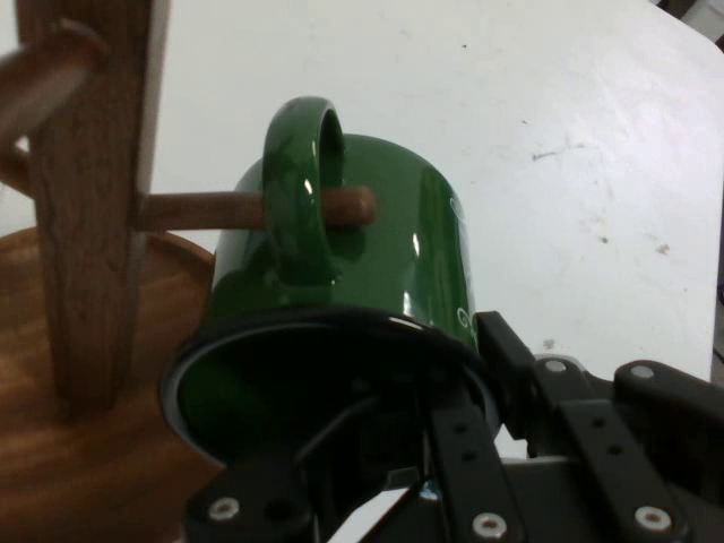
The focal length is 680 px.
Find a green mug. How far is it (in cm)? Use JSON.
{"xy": [347, 285], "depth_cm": 14.8}
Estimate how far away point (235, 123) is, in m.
0.372
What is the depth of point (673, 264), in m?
0.449
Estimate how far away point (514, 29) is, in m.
0.511
